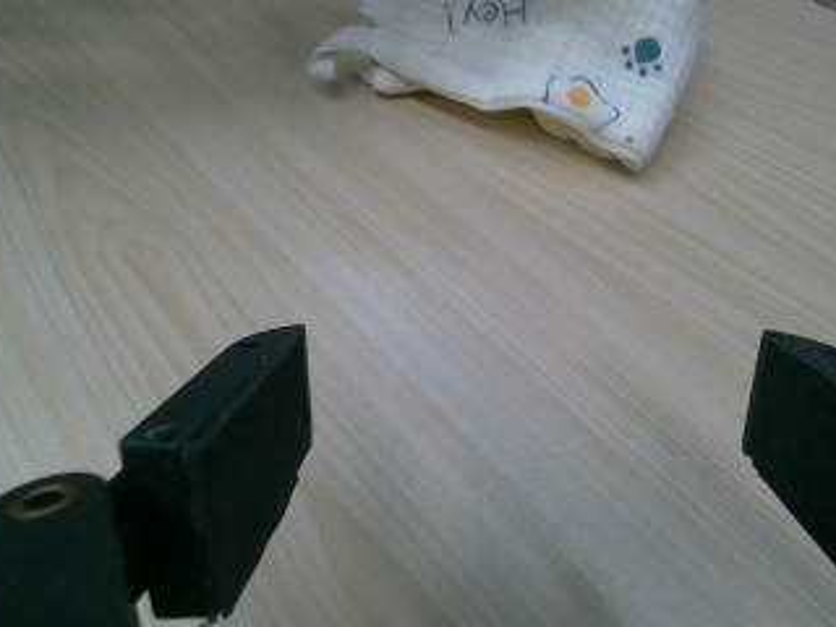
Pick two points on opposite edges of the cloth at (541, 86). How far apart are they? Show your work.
Physical span ~ 13.1 cm
Opposite edges: (369, 86), (685, 86)
Span in the image = 685 - 369 = 316 px
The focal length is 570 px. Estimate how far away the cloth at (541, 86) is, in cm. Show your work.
Distance from the camera = focal length * physical span / span in the image = 570 * 13.1 / 316 = 23.6 cm
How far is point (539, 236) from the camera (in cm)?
20.0
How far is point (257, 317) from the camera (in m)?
0.166
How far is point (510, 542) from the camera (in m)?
0.133
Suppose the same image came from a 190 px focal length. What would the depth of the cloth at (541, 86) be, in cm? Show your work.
Distance from the camera = focal length * physical span / span in the image = 190 * 13.1 / 316 = 7.9 cm
